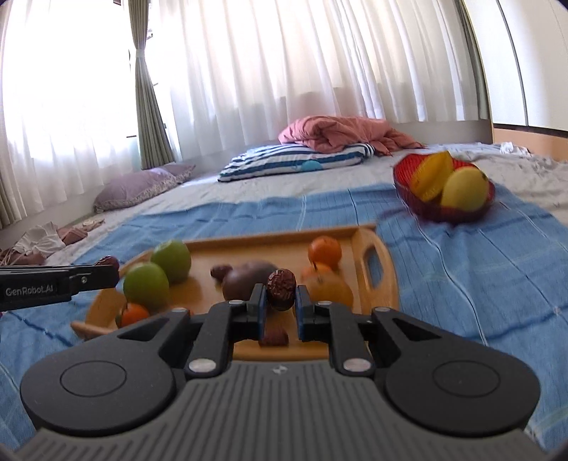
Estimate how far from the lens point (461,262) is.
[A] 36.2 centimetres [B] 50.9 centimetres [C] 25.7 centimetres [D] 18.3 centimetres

[C] 25.7 centimetres

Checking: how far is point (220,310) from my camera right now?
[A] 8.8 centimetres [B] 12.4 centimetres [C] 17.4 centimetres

[A] 8.8 centimetres

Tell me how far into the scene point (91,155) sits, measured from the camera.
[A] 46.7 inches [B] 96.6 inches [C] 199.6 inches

[A] 46.7 inches

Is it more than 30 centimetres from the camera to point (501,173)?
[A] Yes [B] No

[A] Yes

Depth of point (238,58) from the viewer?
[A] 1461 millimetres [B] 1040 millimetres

[A] 1461 millimetres

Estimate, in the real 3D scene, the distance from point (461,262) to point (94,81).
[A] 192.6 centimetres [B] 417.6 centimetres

[A] 192.6 centimetres

